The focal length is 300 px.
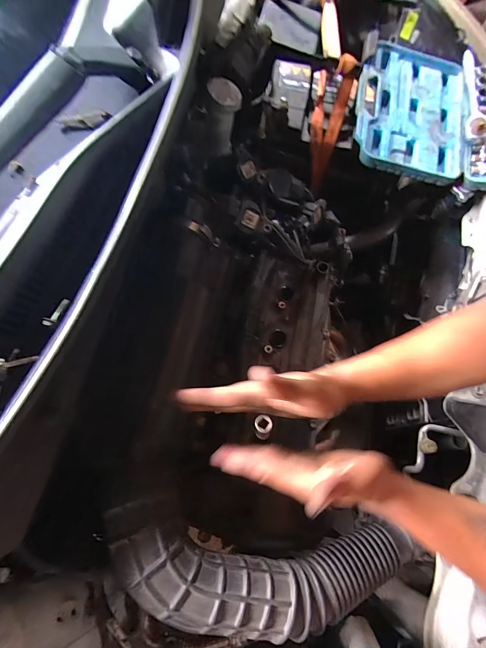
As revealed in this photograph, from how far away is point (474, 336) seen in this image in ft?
0.97

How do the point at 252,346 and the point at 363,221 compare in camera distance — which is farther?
the point at 363,221

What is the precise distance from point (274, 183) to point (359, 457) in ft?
1.37

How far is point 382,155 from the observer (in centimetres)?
53.4

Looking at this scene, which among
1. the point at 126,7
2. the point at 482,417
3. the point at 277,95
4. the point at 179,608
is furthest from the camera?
the point at 277,95

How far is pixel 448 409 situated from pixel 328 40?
0.72 meters

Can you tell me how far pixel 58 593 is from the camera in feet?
1.16

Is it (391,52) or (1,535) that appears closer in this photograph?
(1,535)

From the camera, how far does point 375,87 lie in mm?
588

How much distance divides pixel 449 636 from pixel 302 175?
2.663 ft

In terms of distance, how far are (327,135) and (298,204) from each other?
21.0cm

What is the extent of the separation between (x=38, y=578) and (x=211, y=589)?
237mm

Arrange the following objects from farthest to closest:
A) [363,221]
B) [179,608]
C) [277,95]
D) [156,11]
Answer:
[363,221], [277,95], [156,11], [179,608]

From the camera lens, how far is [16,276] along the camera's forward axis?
0.33 meters

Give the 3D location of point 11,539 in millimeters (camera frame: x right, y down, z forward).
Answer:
(-212, 205, 284)

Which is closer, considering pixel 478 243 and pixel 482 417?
pixel 482 417

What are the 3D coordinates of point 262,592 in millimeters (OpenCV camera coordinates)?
(22, 274, 270)

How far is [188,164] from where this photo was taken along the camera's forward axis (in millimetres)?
651

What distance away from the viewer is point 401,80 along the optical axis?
1.906 feet

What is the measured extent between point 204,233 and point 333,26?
501mm

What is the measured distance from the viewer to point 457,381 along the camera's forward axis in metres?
0.30

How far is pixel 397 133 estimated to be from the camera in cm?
54.1

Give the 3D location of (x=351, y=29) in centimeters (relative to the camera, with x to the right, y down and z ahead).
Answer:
(29.5, -74.1, 85.6)
